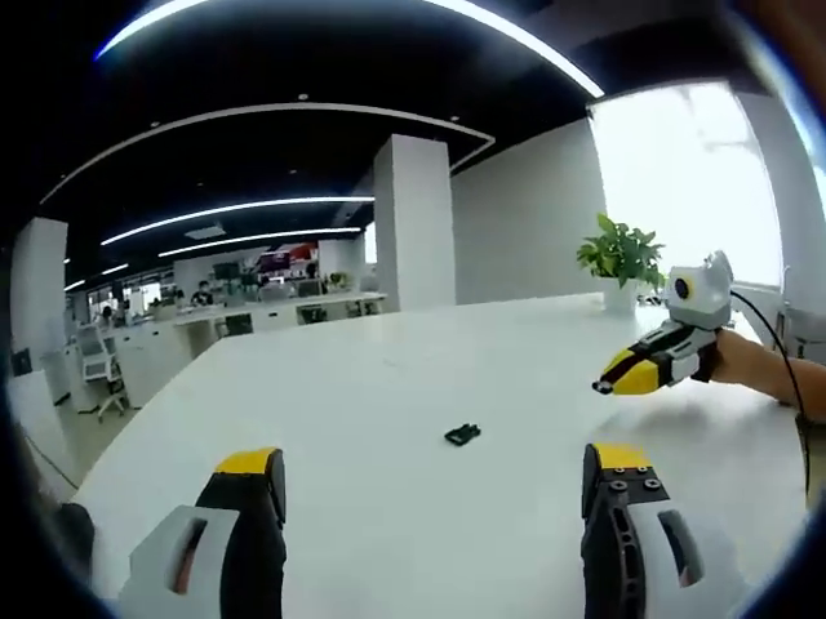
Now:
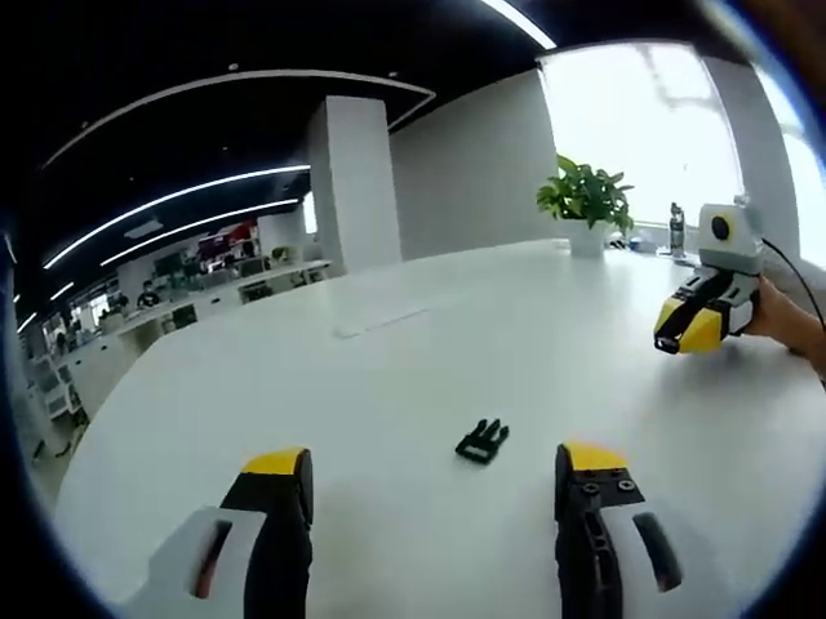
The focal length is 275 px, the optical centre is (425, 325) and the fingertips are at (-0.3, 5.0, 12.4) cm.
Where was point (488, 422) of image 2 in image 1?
[469, 425]
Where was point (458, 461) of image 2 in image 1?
[445, 443]
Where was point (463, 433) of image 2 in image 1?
[451, 428]
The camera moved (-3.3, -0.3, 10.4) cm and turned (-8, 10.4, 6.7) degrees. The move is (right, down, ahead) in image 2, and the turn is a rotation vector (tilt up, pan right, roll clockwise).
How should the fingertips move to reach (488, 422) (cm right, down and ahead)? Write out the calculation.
In image 1: (469, 425)
Lens distortion: small
Without the rotation = (469, 425) rotated by (8, -10.4, -6.7) degrees = (427, 380)
Disparity in x = 427 - 488 = -61 px
Pixels from centre = 427 - 425 = 2 px
Depth = (focal length · move right - pixels from centre · move ahead) / disparity = (275 · (-3.3) - 2 · 10.4) / (-61) = (-907.5 - 20.8) / (-61) = -928.3 / (-61) = 15.2 cm
Right of the camera ≈ 3.8 cm
Down from the camera ≈ 5.7 cm
From the fingertips = (right, down, depth) - fingertips = (3.8, 5.7, 15.2) - (-0.3, 5.0, 12.4) = (4.1, 0.7, 2.8) cm
Between the fingers? no
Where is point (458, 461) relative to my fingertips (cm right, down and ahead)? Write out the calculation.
In image 1: (445, 443)
Lens distortion: small
Without the rotation = (445, 443) rotated by (8, -10.4, -6.7) degrees = (406, 400)
Disparity in y = 400 - 461 = -61 px
Pixels from centre = 400 - 325 = 75 px
Depth = (focal length · move down - pixels from centre · move ahead) / disparity = (275 · (-0.3) - 75 · 10.4) / (-61) = (-82.5 - 780) / (-61) = -862.5 / (-61) = 14.1 cm
Right of the camera ≈ 1.9 cm
Down from the camera ≈ 7.7 cm
From the fingertips = (right, down, depth) - fingertips = (1.9, 7.7, 14.1) - (-0.3, 5.0, 12.4) = (2.2, 2.7, 1.7) cm
Between the fingers? no
